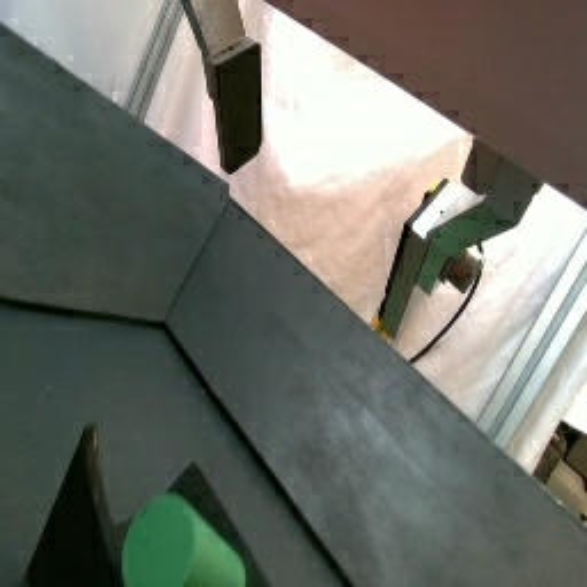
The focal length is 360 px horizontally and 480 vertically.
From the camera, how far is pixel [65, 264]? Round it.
15 in
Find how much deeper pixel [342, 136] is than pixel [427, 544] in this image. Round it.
11 in
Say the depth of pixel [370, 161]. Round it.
23 in
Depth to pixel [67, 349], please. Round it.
13 in
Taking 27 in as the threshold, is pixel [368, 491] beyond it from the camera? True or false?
false
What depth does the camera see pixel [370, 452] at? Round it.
15 in
